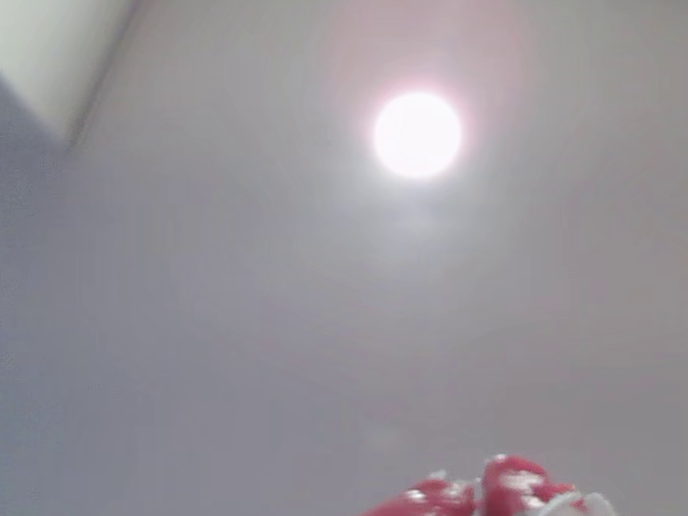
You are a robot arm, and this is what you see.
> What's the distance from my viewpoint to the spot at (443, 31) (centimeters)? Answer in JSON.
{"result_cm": 41.2}
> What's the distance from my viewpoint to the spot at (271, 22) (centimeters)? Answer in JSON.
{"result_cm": 41.6}
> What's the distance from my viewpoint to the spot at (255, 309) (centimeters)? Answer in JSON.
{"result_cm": 39.2}
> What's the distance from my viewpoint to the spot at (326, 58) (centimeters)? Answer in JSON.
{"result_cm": 41.1}
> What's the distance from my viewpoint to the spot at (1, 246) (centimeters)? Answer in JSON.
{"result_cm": 40.3}
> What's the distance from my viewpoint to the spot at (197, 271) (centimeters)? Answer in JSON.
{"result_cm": 39.6}
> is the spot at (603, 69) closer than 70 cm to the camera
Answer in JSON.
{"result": true}
